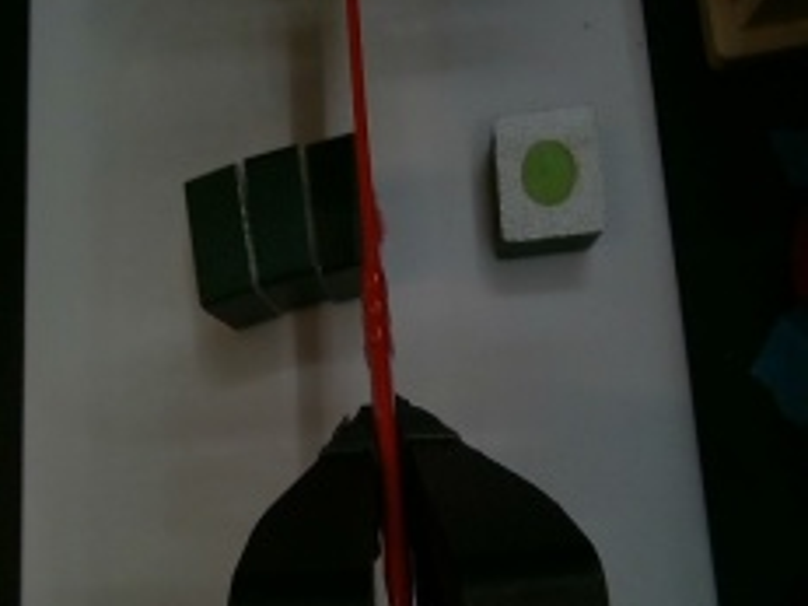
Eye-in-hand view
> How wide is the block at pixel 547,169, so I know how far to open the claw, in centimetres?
3.8 centimetres
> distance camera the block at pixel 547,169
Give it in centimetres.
21.1 centimetres
